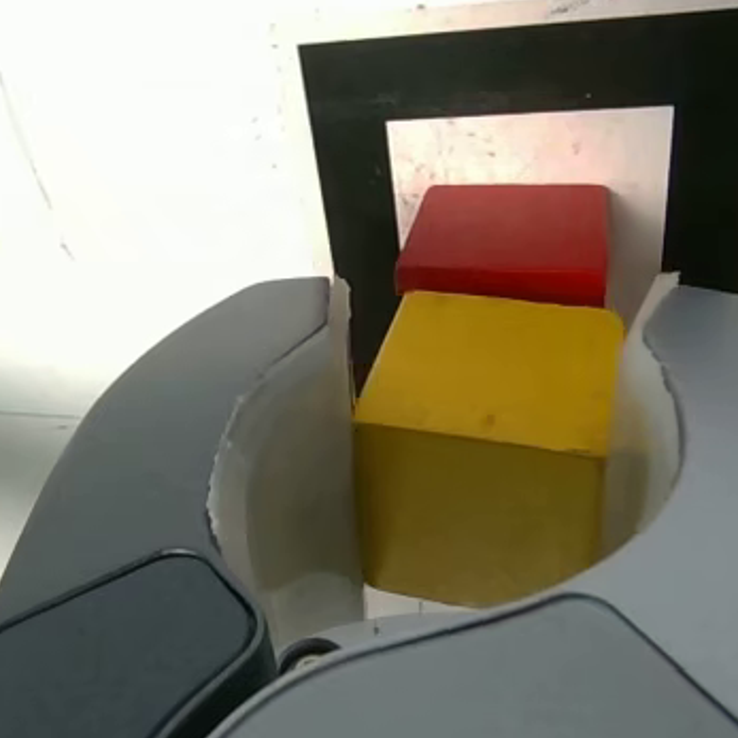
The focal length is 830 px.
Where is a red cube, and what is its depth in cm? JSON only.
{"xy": [481, 241], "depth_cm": 16.9}
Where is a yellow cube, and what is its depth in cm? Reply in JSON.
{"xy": [485, 400], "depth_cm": 12.5}
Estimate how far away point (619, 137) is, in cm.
17.7
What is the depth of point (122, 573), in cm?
7.4
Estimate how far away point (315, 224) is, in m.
0.208
